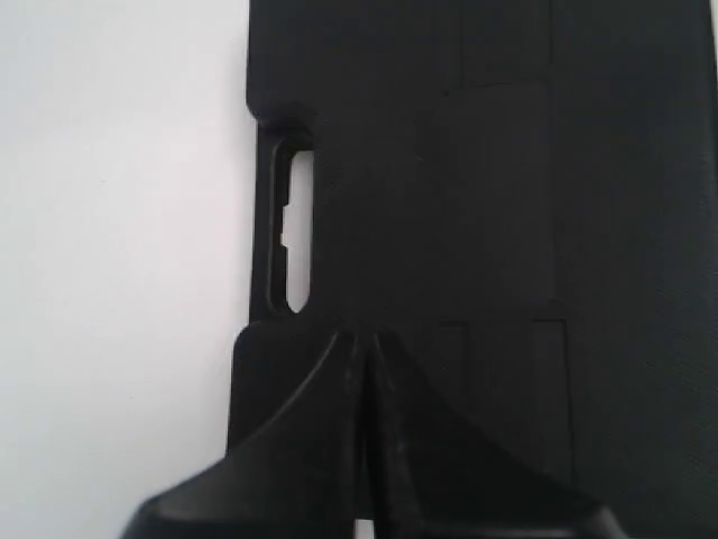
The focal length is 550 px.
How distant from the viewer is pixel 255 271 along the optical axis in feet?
0.909

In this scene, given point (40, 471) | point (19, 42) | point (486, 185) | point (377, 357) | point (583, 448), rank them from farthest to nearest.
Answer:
point (19, 42) → point (40, 471) → point (486, 185) → point (583, 448) → point (377, 357)

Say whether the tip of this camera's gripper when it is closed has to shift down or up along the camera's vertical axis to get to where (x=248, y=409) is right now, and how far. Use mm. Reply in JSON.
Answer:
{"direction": "down", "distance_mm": 37}

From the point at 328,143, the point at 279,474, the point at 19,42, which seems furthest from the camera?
the point at 19,42

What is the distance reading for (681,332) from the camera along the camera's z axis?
0.204m

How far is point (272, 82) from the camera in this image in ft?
0.906

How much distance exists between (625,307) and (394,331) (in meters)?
0.090

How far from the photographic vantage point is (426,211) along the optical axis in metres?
0.241

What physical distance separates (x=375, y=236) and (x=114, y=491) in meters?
0.226

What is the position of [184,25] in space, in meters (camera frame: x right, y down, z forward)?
(-0.116, -0.149, 0.374)

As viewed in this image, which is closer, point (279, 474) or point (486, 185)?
point (279, 474)

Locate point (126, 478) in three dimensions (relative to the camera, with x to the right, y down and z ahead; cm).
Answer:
(-13.6, 13.6, 32.7)

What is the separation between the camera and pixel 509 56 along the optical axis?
0.794 feet

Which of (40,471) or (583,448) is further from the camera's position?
(40,471)

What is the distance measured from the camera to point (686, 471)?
19.6 centimetres

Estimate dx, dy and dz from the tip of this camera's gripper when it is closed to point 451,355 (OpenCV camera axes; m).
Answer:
(0.037, 0.010, 0.107)

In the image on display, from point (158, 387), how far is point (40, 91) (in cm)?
23.6

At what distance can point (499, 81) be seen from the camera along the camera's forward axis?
9.51 inches

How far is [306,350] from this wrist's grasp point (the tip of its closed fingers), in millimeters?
128

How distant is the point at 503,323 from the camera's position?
0.223 metres

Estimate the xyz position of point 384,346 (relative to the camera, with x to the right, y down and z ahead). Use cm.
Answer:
(0.5, 1.9, 10.9)

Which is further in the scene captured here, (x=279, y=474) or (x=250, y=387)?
(x=250, y=387)

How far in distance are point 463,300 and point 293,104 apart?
0.125 metres

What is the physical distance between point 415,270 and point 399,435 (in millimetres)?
164

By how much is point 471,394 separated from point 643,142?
121 millimetres

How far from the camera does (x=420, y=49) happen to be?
255 millimetres

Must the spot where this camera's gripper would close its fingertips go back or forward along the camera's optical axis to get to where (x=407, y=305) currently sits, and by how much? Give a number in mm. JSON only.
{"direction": "forward", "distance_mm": 116}
